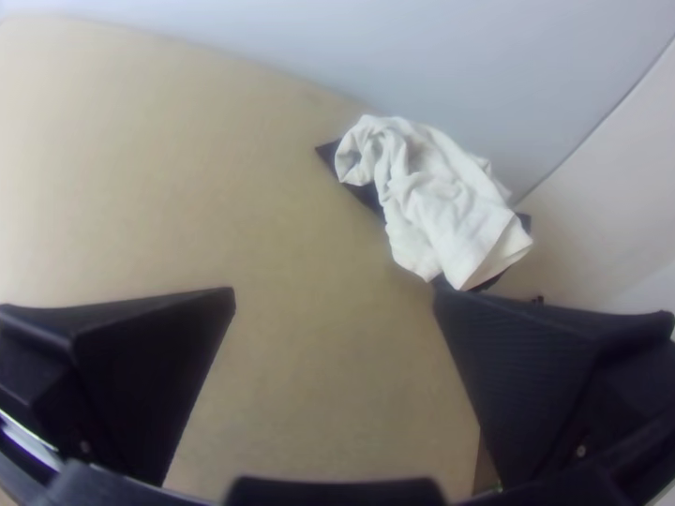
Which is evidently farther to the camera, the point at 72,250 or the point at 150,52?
the point at 150,52

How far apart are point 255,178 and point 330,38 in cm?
34.6

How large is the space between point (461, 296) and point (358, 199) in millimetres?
330

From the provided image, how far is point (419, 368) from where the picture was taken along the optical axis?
1.096 feet

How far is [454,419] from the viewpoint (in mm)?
318

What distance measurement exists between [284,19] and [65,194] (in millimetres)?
480

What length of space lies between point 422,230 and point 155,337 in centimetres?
31.3

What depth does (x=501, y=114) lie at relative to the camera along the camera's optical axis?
1.898 feet

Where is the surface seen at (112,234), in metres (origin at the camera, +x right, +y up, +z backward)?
(-0.232, 0.012, -0.274)

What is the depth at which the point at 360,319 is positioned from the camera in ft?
1.11

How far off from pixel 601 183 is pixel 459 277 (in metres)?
0.54

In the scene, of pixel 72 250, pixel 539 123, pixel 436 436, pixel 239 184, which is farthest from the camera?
pixel 539 123

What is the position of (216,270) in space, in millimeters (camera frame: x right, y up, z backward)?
(-120, -19, -304)

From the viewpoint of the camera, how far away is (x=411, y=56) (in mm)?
512

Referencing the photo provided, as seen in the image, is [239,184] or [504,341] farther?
[239,184]

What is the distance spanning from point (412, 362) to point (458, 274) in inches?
4.30

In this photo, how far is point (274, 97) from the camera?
45.0cm

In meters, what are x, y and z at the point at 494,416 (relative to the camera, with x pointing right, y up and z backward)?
(0.041, -0.045, -0.070)

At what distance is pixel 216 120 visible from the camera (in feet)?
1.27

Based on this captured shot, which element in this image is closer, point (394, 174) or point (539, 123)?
point (394, 174)

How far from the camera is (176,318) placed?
72 mm

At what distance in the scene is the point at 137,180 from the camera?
12.19 inches

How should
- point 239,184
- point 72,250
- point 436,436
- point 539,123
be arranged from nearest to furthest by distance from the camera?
point 72,250 < point 436,436 < point 239,184 < point 539,123
